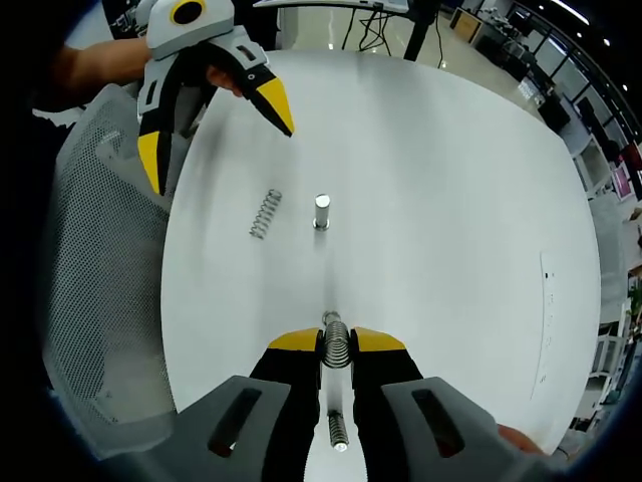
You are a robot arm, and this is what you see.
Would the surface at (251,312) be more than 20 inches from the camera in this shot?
nope
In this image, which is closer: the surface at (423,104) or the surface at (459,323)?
That would be the surface at (459,323).
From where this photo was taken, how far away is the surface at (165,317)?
Its depth is about 7.1 inches.
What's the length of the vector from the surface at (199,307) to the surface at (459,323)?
~11.4 inches
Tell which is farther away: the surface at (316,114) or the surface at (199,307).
The surface at (316,114).
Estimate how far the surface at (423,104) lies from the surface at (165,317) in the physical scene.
19.4 inches
